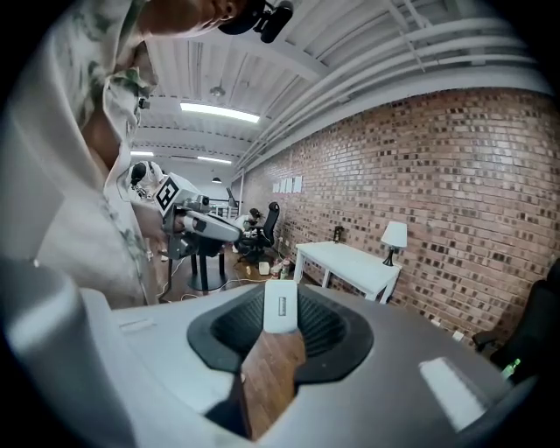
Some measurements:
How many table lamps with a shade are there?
One
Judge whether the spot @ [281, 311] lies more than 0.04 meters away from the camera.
yes
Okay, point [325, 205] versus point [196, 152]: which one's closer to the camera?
Point [325, 205] is closest.
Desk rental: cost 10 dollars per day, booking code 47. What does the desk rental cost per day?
10 dollars
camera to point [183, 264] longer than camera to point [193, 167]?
no
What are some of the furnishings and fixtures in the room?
White table, lamp, office chairs, ceiling lights, pipes
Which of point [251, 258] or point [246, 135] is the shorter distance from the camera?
Point [251, 258] is nearer.
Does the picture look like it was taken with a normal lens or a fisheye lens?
A fisheye lens
